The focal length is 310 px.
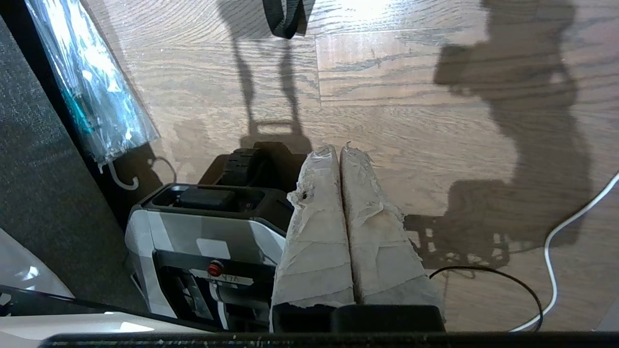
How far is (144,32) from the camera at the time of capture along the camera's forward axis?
61.3cm

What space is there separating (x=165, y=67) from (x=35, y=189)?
0.366 m

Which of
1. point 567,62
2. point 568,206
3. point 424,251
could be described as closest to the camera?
point 567,62

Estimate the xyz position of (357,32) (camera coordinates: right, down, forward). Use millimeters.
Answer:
(76, -238, 510)

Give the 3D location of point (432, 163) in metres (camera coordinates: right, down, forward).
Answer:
(0.234, -0.024, 0.598)

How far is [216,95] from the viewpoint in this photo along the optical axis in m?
0.646

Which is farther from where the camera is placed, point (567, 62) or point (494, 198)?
point (494, 198)

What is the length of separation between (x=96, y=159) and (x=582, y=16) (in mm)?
938

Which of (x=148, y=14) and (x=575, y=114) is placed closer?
(x=575, y=114)

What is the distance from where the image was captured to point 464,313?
2.595 ft

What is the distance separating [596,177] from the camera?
52.6 cm

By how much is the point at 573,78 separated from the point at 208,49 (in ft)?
2.031

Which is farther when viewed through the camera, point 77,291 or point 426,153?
point 77,291

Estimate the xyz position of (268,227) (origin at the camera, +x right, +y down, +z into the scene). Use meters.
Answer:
(-0.060, 0.072, 0.433)

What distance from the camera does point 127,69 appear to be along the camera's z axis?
676mm

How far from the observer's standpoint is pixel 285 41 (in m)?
0.547

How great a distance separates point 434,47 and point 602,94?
0.259m

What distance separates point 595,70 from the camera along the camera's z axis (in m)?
0.448

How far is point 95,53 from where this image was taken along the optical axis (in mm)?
642

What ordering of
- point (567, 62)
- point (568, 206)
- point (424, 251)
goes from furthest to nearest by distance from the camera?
point (424, 251) > point (568, 206) > point (567, 62)

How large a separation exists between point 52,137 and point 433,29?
2.545 feet

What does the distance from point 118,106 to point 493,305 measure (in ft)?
3.289

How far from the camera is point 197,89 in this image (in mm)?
653
